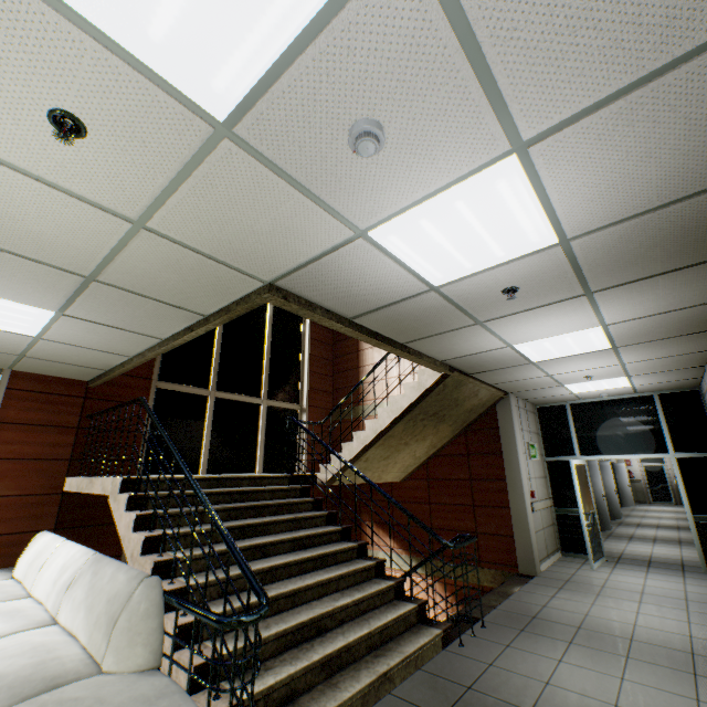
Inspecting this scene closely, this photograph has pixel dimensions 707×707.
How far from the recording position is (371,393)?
9633 millimetres

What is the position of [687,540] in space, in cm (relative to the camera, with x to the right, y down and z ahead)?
(862, 483, 912)

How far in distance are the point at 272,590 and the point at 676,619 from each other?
5.02 meters

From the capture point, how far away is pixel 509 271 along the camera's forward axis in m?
2.81

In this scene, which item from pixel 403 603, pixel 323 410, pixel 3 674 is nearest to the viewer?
pixel 3 674

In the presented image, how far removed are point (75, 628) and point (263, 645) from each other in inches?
55.5

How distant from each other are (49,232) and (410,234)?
237 cm

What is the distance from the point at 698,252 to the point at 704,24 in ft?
6.23

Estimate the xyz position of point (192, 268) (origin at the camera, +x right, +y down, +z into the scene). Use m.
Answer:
(-1.24, -0.65, 2.73)

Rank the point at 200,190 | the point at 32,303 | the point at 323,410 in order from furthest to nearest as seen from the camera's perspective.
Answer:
1. the point at 323,410
2. the point at 32,303
3. the point at 200,190

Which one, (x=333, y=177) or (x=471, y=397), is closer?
(x=333, y=177)

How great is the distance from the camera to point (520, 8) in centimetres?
121

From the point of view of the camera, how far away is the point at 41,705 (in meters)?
1.89

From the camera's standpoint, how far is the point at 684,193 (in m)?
2.04

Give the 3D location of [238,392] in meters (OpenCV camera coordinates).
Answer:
(-2.73, 0.93, 8.37)

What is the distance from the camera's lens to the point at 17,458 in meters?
5.17

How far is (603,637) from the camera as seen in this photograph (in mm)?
3941

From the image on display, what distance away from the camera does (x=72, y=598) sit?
291cm

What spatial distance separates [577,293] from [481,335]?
1.15 m

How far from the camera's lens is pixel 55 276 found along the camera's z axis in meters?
2.82

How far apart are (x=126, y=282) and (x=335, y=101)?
233 cm

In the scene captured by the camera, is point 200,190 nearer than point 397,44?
No
